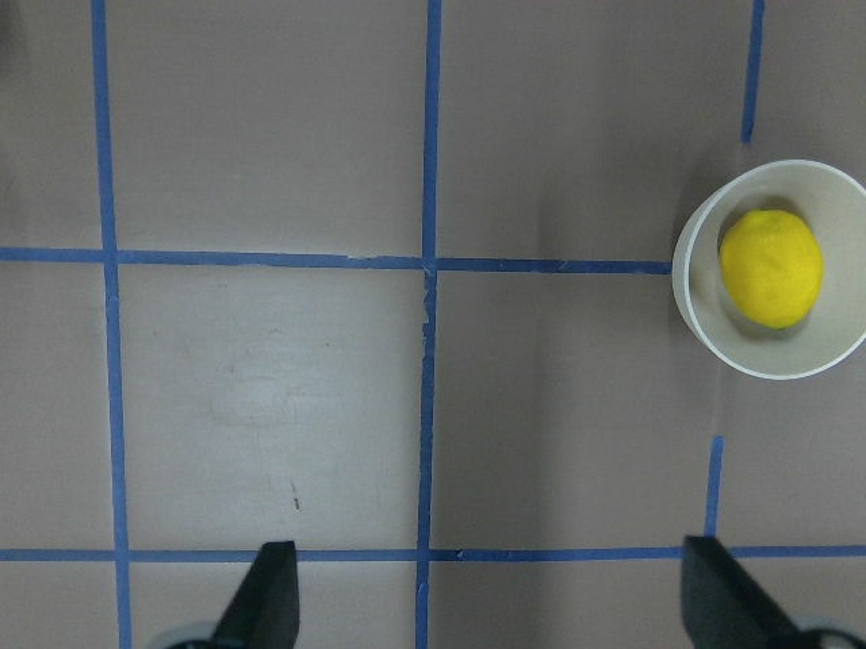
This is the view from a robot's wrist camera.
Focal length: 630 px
Distance from the fingertips to the bowl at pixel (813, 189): four hundred sixteen millimetres.
To face the lemon head-on, the arm should shift in its camera frame up.
The left/right displacement of the lemon relative to the tool tip is two hundred twenty-four millimetres right.
The camera's distance to the lemon comes out to four hundred forty-seven millimetres.
